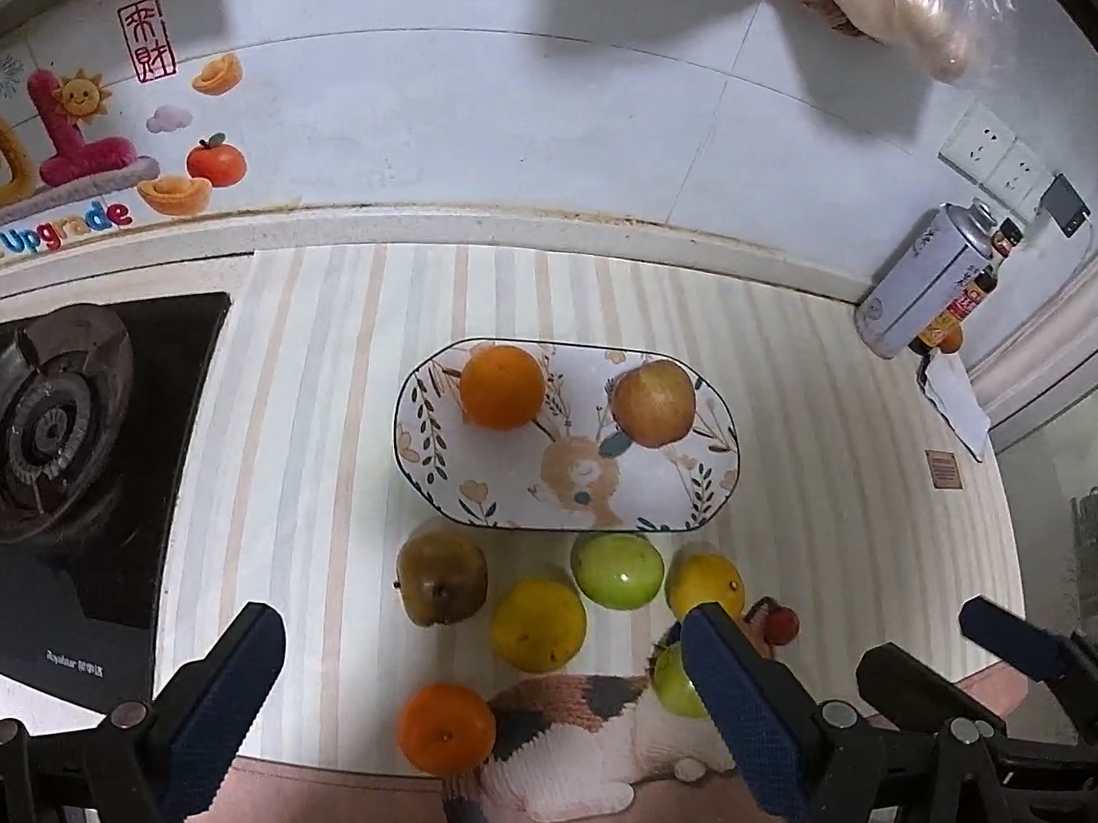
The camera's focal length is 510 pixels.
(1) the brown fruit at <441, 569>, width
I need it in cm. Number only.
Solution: 5.6
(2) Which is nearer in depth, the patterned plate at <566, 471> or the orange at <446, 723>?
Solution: orange
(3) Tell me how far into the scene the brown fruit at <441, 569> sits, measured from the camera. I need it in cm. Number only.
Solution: 30.3
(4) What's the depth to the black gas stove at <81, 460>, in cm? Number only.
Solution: 34.8
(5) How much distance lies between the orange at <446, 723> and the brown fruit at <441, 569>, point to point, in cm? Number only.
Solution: 9.6
